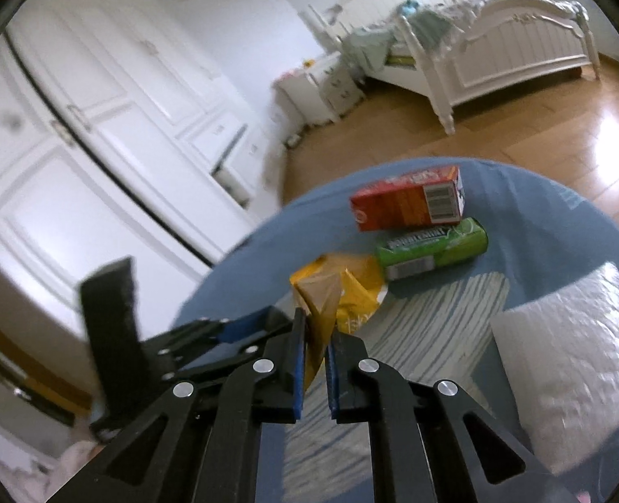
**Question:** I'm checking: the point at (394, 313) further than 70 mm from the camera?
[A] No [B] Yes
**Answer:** [B] Yes

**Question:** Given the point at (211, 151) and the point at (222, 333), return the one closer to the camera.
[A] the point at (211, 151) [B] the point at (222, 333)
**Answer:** [B] the point at (222, 333)

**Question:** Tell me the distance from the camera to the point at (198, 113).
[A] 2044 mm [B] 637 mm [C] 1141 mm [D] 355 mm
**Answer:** [C] 1141 mm

